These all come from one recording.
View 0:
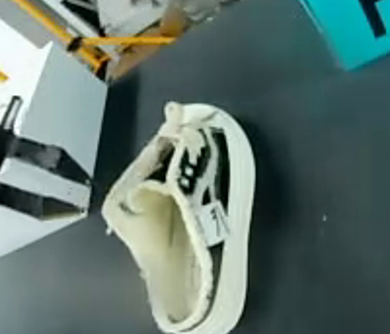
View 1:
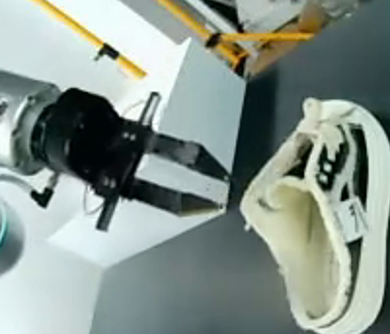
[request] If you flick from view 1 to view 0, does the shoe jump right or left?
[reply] left
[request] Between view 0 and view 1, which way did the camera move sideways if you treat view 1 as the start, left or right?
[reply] right
